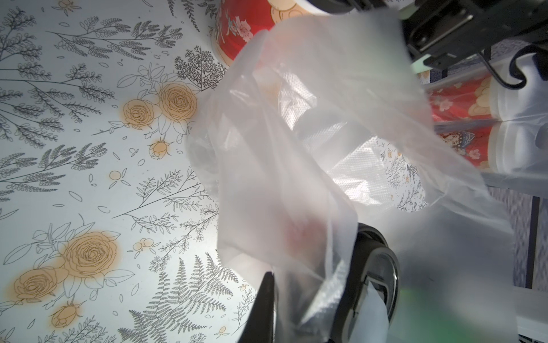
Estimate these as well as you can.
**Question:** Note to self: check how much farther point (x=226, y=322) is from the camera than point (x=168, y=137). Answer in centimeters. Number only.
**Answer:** 5.4

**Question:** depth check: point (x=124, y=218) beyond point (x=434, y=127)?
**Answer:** No.

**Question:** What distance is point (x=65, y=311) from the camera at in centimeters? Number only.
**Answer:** 18.7

